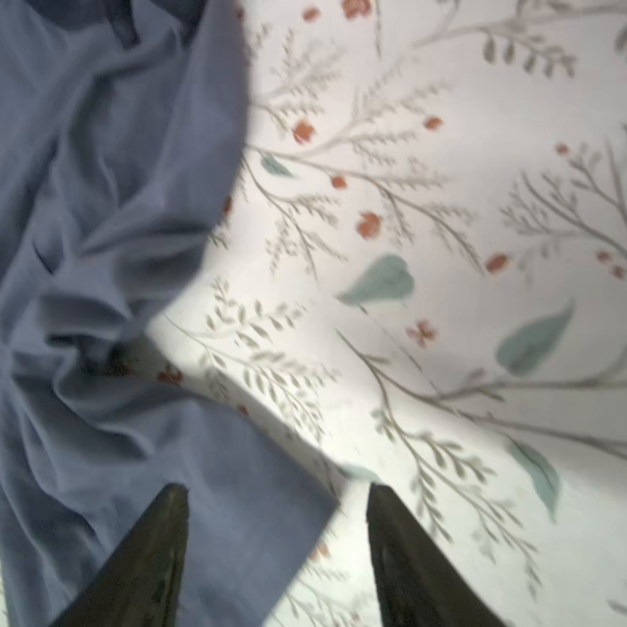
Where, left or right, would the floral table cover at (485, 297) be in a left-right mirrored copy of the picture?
left
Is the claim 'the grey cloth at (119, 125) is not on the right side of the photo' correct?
yes
